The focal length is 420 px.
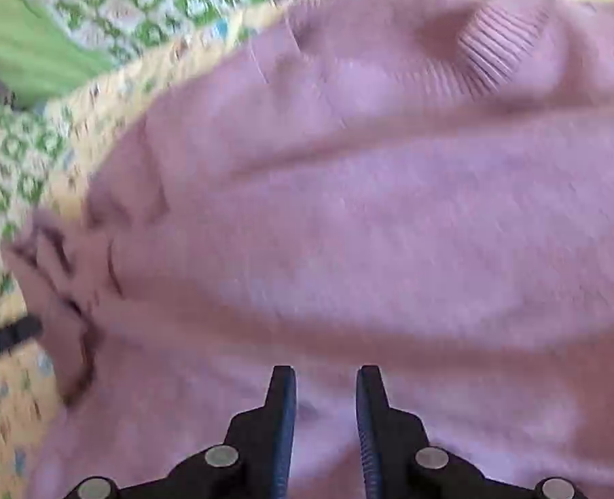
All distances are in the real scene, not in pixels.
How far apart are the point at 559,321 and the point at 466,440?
0.057 m

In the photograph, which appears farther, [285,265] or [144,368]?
[144,368]

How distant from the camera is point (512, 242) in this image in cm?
15.0

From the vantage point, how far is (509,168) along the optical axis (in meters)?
0.144

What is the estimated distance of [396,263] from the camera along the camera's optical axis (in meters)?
0.169

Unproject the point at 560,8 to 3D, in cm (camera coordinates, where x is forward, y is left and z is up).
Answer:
(14.9, -12.0, 11.9)

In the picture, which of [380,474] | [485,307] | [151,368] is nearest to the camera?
[380,474]

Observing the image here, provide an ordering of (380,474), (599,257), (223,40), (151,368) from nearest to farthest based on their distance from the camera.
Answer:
(380,474) < (599,257) < (151,368) < (223,40)

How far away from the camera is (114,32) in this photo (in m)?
0.395

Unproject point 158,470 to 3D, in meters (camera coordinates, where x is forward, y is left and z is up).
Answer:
(0.202, 0.086, -0.124)

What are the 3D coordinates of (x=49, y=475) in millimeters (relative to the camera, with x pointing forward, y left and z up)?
(250, 208, -176)

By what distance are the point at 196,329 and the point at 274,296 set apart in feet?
0.168

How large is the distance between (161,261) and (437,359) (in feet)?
0.518

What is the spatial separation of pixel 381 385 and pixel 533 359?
7.4 centimetres

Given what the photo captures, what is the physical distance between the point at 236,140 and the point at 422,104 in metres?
0.106

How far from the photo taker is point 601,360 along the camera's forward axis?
11.8 centimetres

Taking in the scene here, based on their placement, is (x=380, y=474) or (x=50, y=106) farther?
(x=50, y=106)

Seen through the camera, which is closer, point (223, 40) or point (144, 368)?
point (144, 368)

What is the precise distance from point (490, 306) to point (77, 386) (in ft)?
0.933

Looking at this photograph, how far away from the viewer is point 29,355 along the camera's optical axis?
375 millimetres

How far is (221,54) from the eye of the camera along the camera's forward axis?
0.320 metres

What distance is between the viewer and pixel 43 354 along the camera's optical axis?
35.4cm

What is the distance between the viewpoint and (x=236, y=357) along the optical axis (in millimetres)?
191
